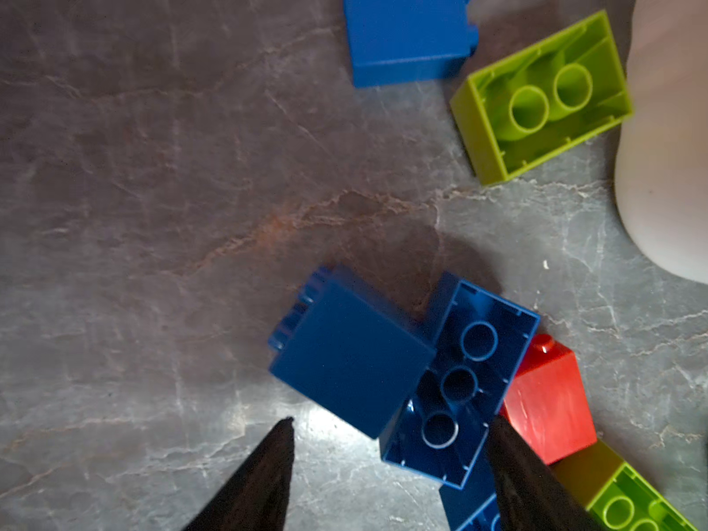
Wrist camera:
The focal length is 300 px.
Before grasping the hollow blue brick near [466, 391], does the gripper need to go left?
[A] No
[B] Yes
A
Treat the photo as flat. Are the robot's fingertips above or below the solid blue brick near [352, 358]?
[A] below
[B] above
A
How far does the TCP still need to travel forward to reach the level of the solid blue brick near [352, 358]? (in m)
0.005 metres
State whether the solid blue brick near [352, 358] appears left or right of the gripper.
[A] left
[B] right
A
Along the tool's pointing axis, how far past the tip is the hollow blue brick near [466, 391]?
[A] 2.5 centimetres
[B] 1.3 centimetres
B
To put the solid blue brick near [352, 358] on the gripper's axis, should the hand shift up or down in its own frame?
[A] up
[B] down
A
